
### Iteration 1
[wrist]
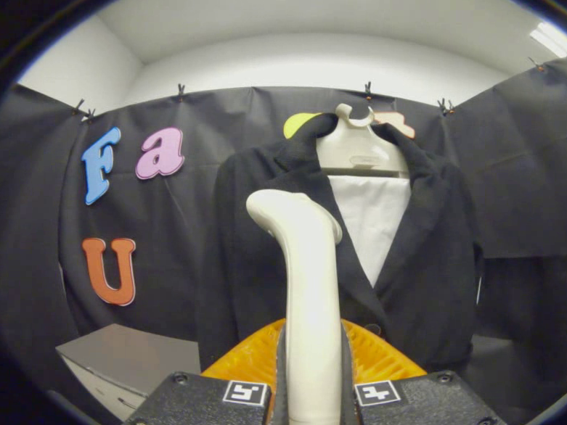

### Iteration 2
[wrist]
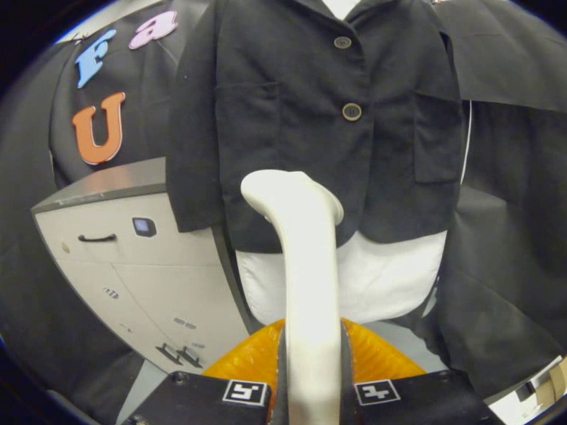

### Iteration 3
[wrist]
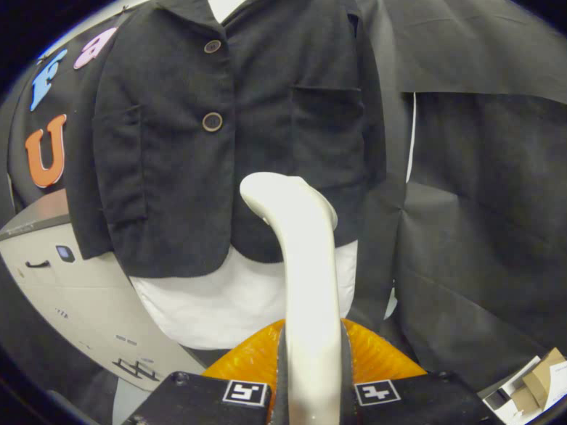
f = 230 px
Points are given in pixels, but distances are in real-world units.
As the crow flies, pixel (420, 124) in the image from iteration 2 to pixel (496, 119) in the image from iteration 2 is 67.6 cm.
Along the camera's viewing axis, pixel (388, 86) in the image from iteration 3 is 71.4 cm out.
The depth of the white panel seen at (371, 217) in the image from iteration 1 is 27.0 cm.
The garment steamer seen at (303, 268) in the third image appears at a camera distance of 12.7 cm.
